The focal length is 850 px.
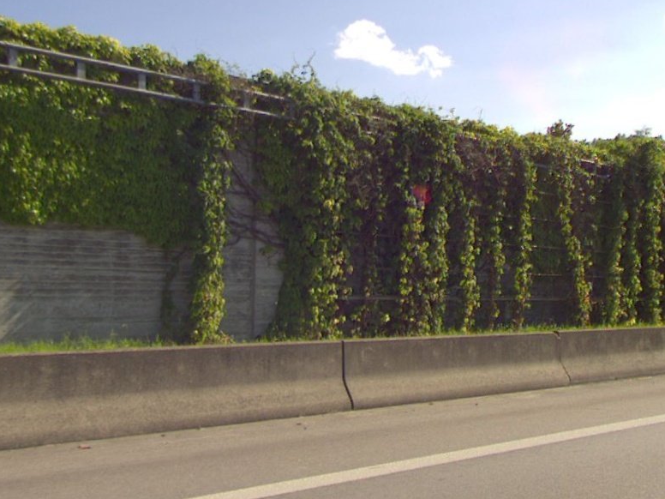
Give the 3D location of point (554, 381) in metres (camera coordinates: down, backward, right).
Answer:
(2.04, -13.64, 3.53)

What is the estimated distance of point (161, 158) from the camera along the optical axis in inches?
442

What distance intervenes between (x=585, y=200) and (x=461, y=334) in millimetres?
6519

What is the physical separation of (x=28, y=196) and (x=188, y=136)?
248 cm

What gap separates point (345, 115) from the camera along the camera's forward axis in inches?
519

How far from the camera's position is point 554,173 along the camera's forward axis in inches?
690

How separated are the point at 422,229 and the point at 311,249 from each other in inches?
107

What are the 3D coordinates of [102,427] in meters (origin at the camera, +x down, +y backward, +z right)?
(1.70, -8.31, -2.29)

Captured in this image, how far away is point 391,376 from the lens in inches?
447

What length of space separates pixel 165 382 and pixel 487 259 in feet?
27.4

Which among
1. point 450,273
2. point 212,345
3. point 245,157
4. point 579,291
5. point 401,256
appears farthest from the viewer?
point 579,291

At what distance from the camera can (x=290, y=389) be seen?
10132mm

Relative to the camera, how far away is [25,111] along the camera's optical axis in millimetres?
9914

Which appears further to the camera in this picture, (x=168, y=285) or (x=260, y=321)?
(x=260, y=321)

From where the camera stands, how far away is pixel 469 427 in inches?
369

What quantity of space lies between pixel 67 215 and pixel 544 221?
10039mm

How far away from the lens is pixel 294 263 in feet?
41.5

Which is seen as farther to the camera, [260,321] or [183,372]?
[260,321]

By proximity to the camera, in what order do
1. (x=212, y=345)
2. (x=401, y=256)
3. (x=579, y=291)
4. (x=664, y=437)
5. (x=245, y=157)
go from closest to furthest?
(x=664, y=437) < (x=212, y=345) < (x=245, y=157) < (x=401, y=256) < (x=579, y=291)

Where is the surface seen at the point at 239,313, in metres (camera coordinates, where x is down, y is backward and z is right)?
(0.89, -12.15, -1.34)

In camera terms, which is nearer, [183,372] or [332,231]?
[183,372]

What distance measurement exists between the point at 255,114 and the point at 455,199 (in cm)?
440

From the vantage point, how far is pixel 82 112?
10491 millimetres
